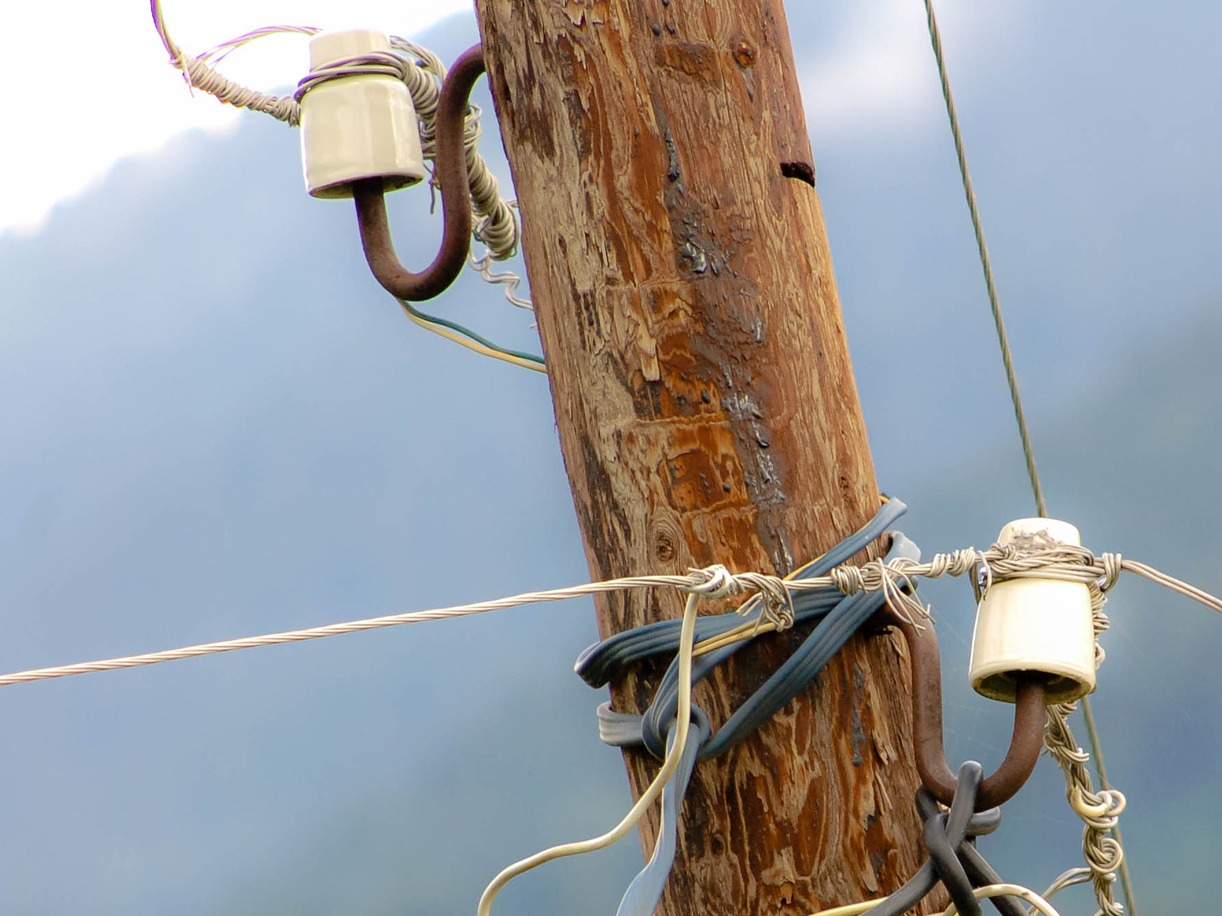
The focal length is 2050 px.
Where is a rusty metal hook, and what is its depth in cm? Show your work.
Position in the image: (449, 197)
Endpoints: (394, 297), (480, 43)
Size in pixels = √((480 − 394)² + (297 − 43)²) = 268 px
Physical size ≈ 16.7 cm
Depth = focal length × physical size / size in pixels = 2050 × 16.7 / 268 = 127.7 cm
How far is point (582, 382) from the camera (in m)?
1.066
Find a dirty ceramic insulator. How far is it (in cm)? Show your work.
Position in the image: (1035, 625)
Endpoints: (1009, 700), (1043, 519)
Size in pixels = √((1043 − 1009)² + (700 − 519)²) = 184 px
Physical size ≈ 9.3 cm
Depth = focal length × physical size / size in pixels = 2050 × 9.3 / 184 = 103.6 cm
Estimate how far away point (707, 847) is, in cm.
105.2
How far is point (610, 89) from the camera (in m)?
1.057
